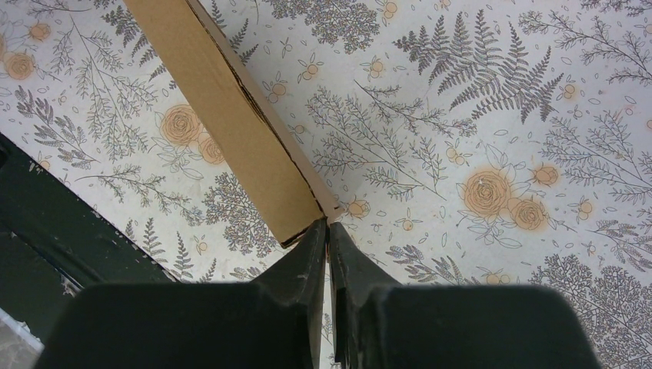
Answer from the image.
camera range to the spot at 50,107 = 0.320m
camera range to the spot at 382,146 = 0.306m
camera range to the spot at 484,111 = 0.305m
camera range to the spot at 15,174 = 0.316m
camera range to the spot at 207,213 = 0.307m
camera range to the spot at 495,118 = 0.305m
